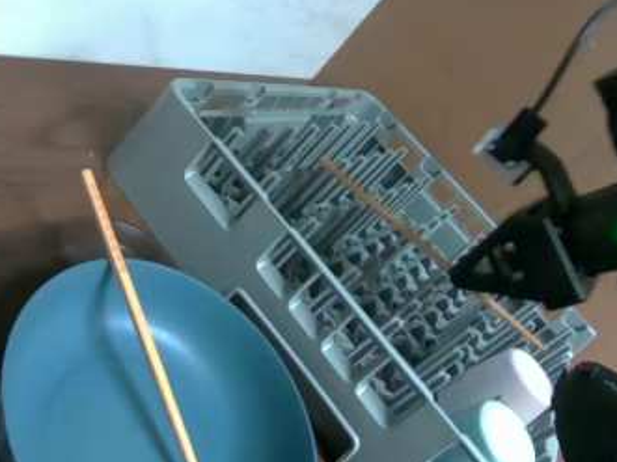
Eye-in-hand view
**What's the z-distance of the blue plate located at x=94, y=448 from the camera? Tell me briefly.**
Depth: 13.4 inches.

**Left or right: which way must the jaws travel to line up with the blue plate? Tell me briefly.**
Left.

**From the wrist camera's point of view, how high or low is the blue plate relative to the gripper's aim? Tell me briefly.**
8.4 inches down in the tool frame.

